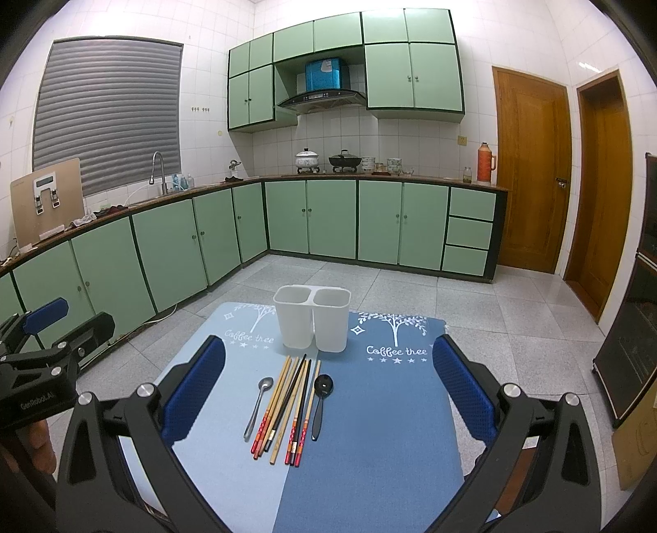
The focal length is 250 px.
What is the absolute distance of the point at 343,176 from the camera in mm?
1978

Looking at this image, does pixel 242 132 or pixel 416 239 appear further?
pixel 242 132

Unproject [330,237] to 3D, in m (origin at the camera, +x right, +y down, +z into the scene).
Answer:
(0.012, -0.276, 2.248)

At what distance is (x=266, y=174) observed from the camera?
9.354 feet

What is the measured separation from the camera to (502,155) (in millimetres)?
1783

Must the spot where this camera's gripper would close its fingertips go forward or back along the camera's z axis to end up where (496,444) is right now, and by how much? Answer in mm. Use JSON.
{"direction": "back", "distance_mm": 83}

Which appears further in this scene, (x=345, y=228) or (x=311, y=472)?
(x=345, y=228)

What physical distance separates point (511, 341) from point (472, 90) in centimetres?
217.5

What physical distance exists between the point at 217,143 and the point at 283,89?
898 mm

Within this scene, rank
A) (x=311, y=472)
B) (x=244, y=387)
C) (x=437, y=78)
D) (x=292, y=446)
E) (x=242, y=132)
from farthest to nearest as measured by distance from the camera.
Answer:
(x=242, y=132), (x=437, y=78), (x=244, y=387), (x=292, y=446), (x=311, y=472)

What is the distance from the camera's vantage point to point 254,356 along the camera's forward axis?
1.673ft

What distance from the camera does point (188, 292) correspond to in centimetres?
164.0

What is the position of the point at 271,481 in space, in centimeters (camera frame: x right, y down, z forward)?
(-8.3, 30.5, 25.7)

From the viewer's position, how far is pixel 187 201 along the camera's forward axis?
4.972ft

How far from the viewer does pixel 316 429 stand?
0.348 metres

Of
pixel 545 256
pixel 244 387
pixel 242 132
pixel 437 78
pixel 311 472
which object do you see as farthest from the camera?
pixel 242 132

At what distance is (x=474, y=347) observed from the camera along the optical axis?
117.7 centimetres

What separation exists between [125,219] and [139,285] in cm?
42.8

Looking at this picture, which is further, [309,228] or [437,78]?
[309,228]

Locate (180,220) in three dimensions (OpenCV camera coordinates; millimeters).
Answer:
(-1021, -329, 1487)

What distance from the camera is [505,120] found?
162.1 centimetres

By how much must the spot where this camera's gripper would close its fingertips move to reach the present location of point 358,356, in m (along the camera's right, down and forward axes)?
(0.061, 0.151, 0.381)

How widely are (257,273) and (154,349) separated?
3.705ft

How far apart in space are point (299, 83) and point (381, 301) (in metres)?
2.444

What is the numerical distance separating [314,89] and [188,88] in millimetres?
1256

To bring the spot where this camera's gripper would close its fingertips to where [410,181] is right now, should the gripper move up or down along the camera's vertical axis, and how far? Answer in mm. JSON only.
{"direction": "up", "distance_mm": 701}

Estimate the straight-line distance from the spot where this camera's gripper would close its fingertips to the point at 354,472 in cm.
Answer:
29.8
